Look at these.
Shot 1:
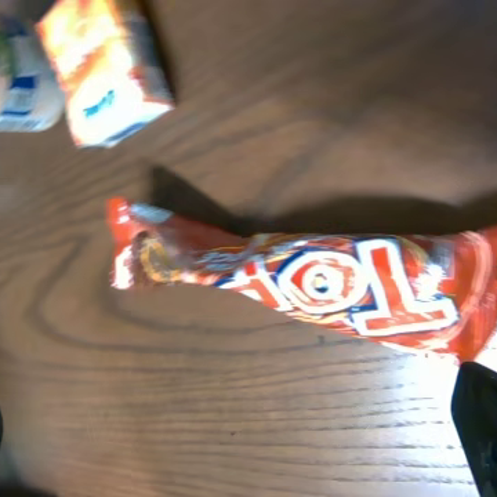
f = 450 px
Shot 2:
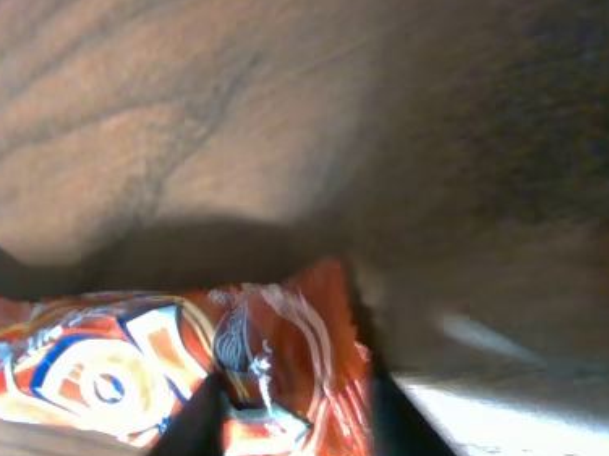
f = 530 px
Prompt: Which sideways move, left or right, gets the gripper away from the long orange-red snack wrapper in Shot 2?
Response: right

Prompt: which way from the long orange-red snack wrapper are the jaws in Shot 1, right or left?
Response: left

